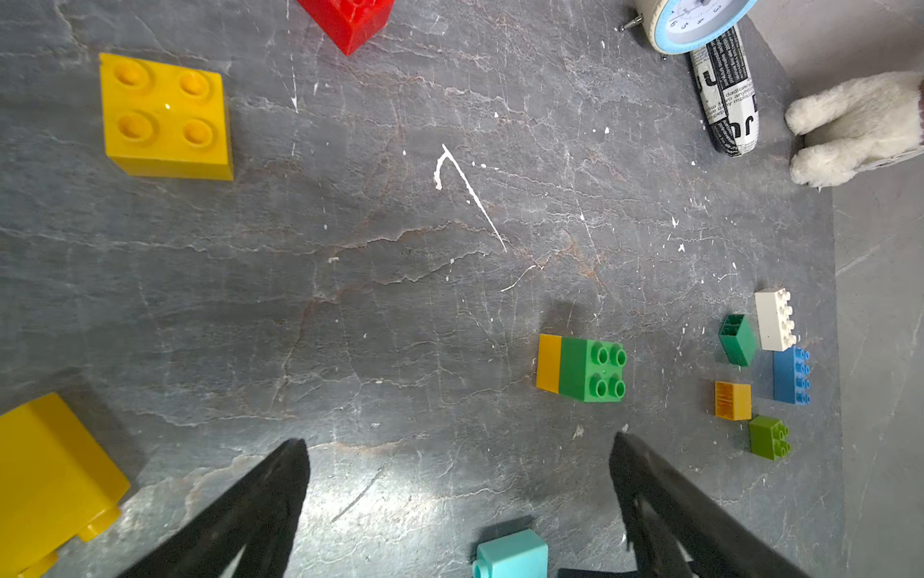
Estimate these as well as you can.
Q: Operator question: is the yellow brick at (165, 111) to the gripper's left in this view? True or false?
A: true
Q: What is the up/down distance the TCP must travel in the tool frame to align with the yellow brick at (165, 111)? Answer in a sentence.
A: I'd say 8.5 centimetres up.
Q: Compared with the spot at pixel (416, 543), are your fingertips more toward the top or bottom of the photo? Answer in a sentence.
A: The fingertips are closer to the top edge than the spot at pixel (416, 543).
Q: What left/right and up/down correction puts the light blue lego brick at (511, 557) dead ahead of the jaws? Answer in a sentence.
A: It needs 2.7 centimetres right and 11.3 centimetres down.
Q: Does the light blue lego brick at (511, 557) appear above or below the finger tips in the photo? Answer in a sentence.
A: The light blue lego brick at (511, 557) appears below the finger tips in the photo.
